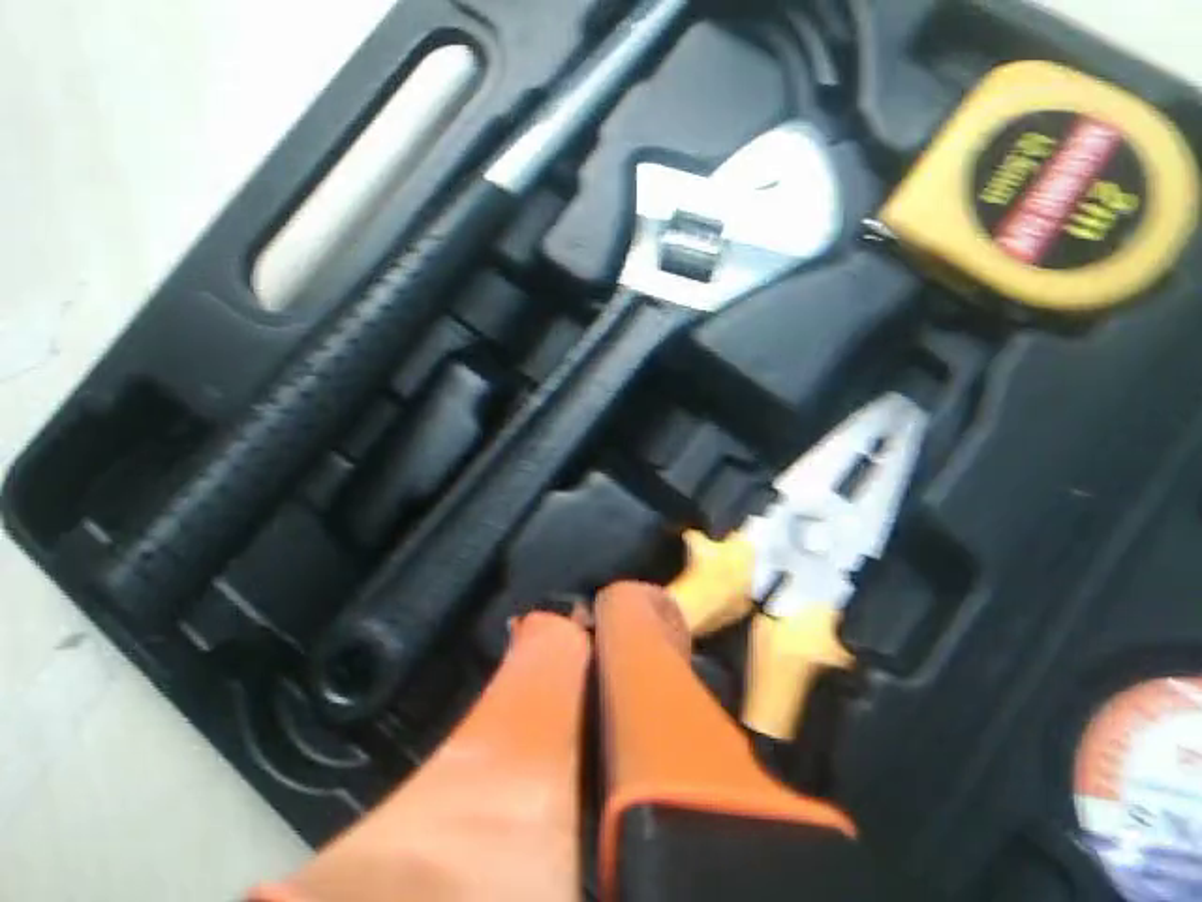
Question: Compute the depth of the tape measure at (1045,177) in camera coordinates.
Answer: Depth: 8.7 in.

Question: To pick up the tape measure at (1045,177), how wide is it across?
Answer: I'd put it at 2.4 in.

